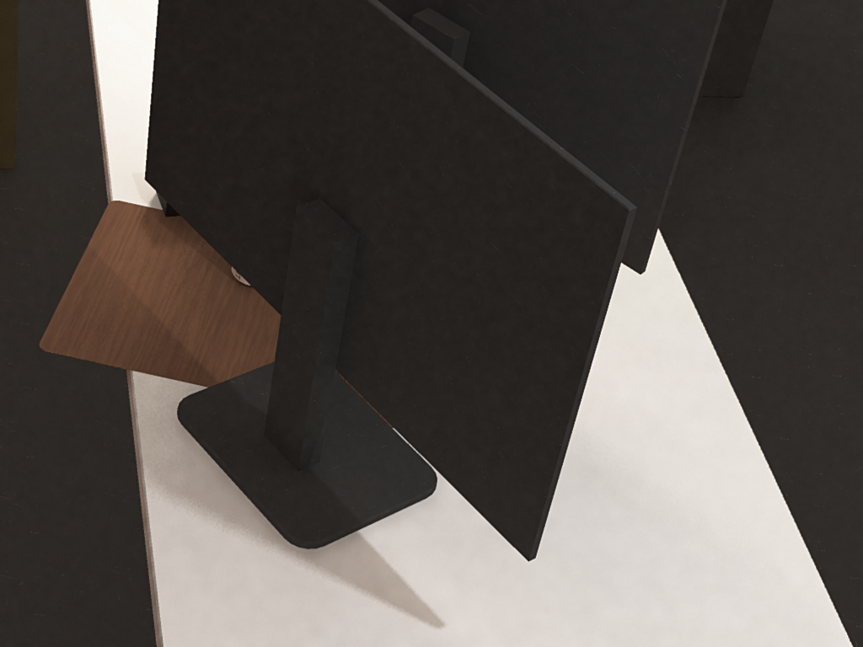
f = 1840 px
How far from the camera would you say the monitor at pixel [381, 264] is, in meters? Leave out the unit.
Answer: 1.53
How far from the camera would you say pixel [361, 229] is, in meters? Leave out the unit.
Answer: 1.54
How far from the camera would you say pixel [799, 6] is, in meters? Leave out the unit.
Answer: 4.20
